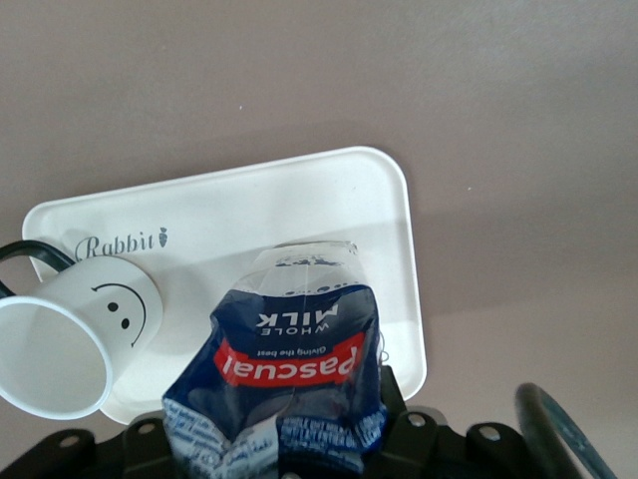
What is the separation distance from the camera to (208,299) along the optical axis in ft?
1.04

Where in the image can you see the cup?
[81, 340]

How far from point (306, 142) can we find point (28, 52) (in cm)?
20.7

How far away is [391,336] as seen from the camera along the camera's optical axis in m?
0.32

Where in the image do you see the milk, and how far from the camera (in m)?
[289,349], 0.110 m

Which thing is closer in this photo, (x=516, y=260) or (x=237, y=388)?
(x=237, y=388)

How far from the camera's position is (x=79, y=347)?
28.7 cm

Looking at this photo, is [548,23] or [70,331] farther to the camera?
[70,331]

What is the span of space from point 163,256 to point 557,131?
0.998 ft

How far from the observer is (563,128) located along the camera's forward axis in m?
0.26

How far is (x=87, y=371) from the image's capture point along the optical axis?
0.28m

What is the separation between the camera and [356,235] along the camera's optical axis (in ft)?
0.95

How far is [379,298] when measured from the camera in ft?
1.00

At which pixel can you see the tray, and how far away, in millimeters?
[329, 201], 283 millimeters

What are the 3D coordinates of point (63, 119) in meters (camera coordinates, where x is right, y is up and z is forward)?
(-0.193, 0.091, 0.285)

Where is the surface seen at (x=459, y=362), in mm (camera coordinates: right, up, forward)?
(117, -103, 327)

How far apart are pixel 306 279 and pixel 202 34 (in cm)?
20.2

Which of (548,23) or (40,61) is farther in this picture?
(40,61)

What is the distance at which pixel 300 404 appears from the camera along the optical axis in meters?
0.09

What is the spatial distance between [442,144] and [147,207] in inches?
8.85
